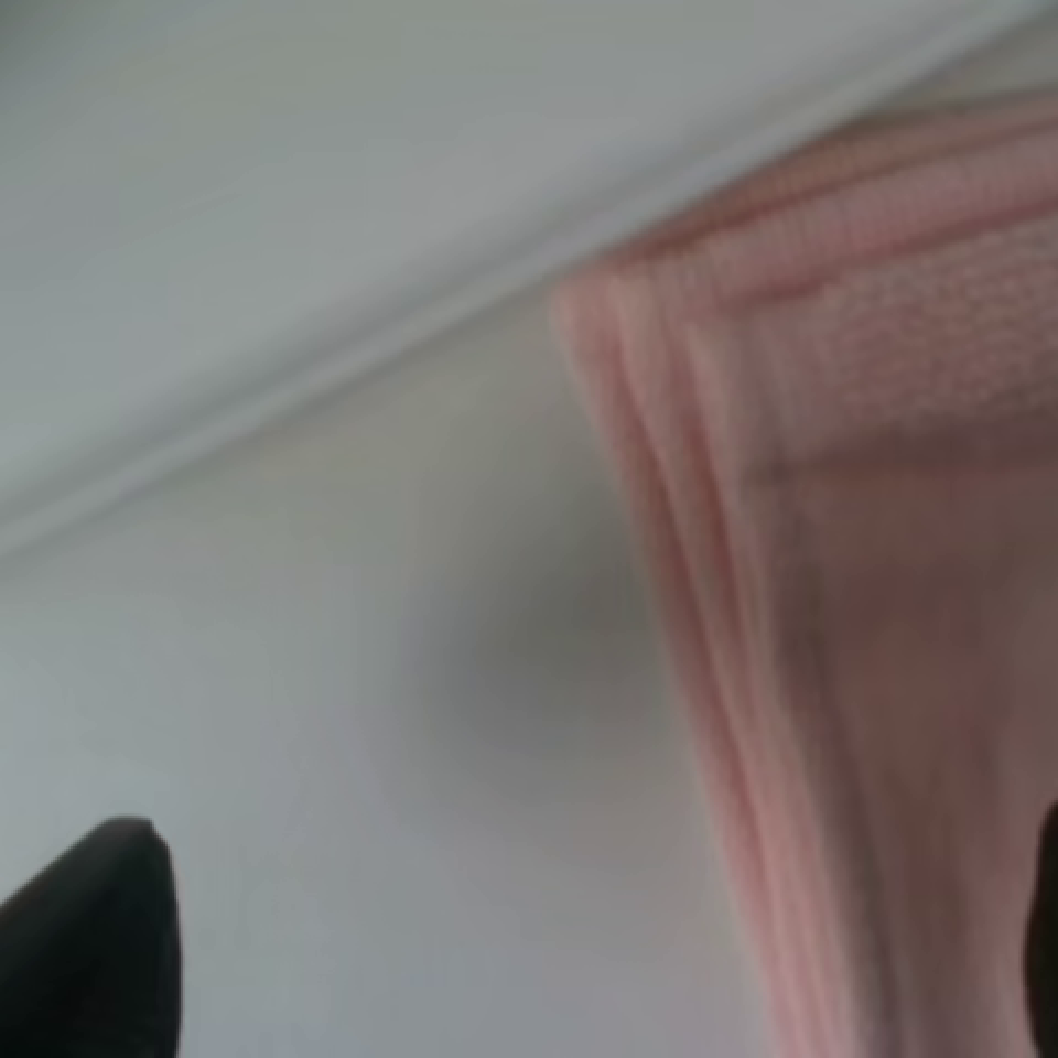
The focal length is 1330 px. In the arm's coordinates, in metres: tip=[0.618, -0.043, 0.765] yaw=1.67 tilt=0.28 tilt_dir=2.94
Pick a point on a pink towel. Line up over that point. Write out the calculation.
Pink towel: pixel (918, 391)
Where the gripper would land: (561, 764)
Gap right in the picture ≈ 0.034 m
Gap up in the picture ≈ 0.043 m
Picture right, in the arm's axes = (cos(yaw), sin(yaw)) = (cos(1.67), sin(1.67)) = (-0.099, 0.995)
Picture up, in the arm's axes = (-sin(yaw), cos(yaw)) = (-0.995, -0.099)
Move = gap right · picture right + gap up · picture up = 0.034 · (-0.099, 0.995) + 0.043 · (-0.995, -0.099) = (-0.046, 0.030) m
Goal = tip + move = (0.618, -0.043) + (-0.046, 0.030) = (0.572, -0.013) m
Length of the move = √((-0.046)² + 0.030²) = 0.055 m
Lined up before the move (within 0.02 m)? 0.055 ≥ 0.02, so no
